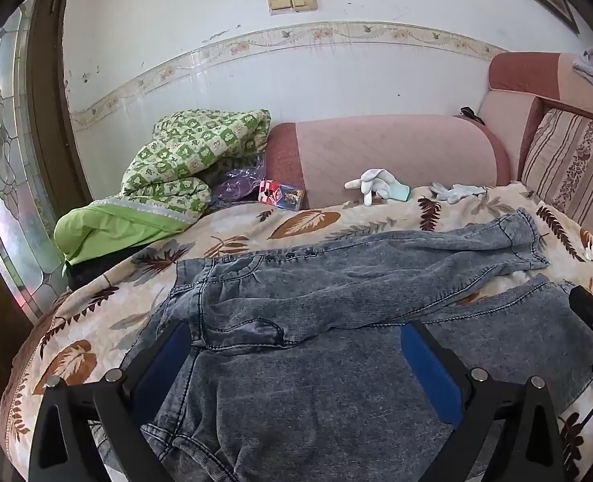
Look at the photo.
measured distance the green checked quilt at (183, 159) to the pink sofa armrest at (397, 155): 55.5 cm.
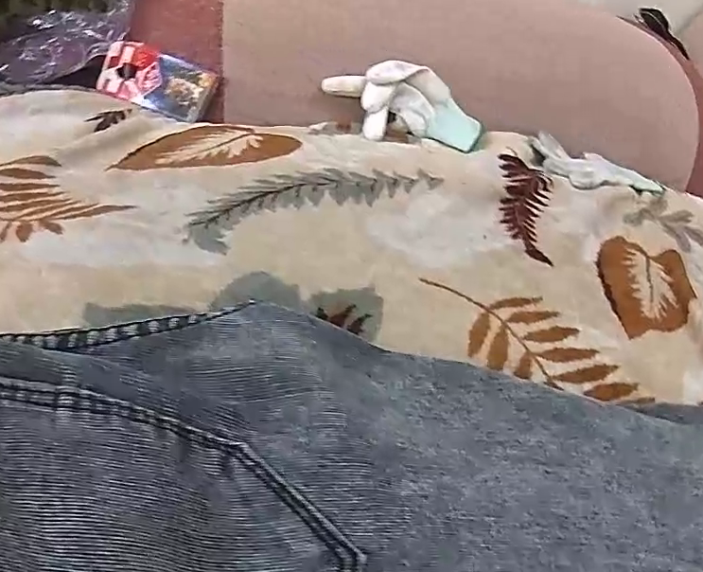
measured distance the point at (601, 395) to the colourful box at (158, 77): 48.8 cm.
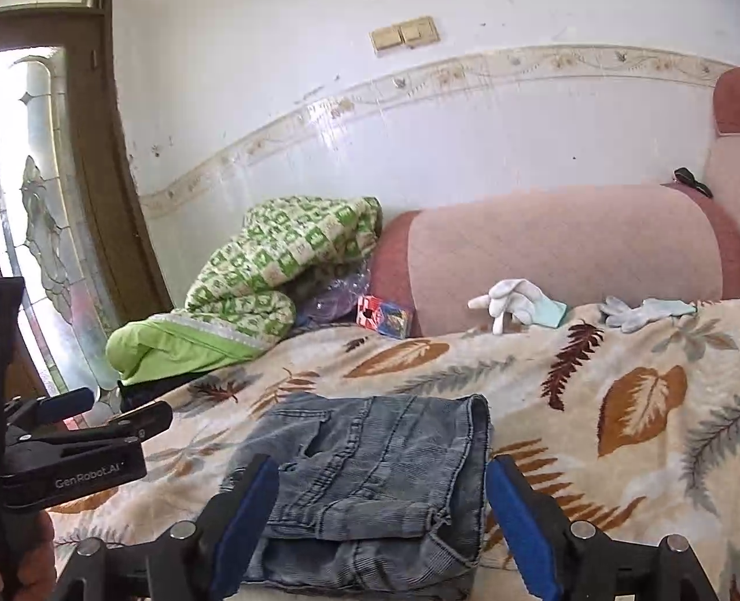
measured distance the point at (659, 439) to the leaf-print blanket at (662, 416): 3.9 cm.
